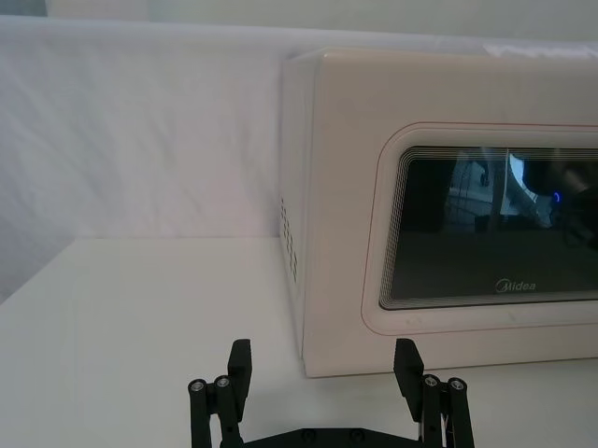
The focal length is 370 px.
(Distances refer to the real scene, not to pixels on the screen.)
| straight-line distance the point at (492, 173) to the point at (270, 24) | 45.3 centimeters |
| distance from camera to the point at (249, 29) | 47.3 centimeters |
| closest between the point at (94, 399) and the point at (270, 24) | The point at (94, 399) |
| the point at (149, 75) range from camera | 47.7 centimeters |
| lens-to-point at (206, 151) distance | 52.5 centimeters |
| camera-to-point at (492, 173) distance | 24.7 centimeters |
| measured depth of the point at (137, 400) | 29.8 centimeters |
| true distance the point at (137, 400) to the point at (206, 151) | 33.5 centimeters |
